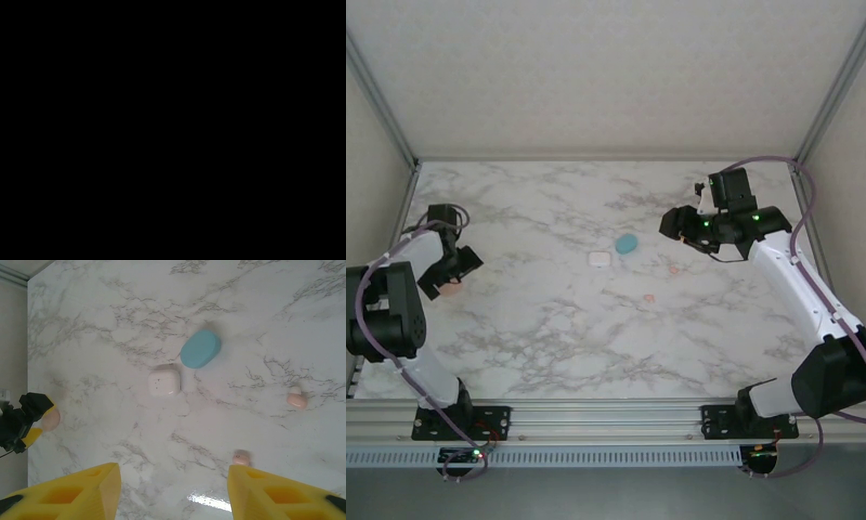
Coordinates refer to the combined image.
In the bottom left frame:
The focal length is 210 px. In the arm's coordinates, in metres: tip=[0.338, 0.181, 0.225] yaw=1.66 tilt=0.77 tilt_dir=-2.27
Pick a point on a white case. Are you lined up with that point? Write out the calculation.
White case: at (163, 382)
Spot straight below the gripper: (269, 425)
Gap right in the picture: about -0.149 m
Gap up in the picture: about 0.063 m
Picture right, in the arm's axes = (cos(yaw), sin(yaw)) = (cos(1.66), sin(1.66)) = (-0.089, 0.996)
Picture up, in the arm's axes = (-sin(yaw), cos(yaw)) = (-0.996, -0.089)
Move = gap right * picture right + gap up * picture up = -0.149 * (-0.089, 0.996) + 0.063 * (-0.996, -0.089) = (-0.049, -0.154) m
Goal = tip + move = (0.338, 0.181) + (-0.049, -0.154) = (0.289, 0.027) m
Distance to move = sqrt((-0.049)^2 + (-0.154)^2) = 0.162 m
Lined up (within 0.02 m)? 0.162 >= 0.02, so no
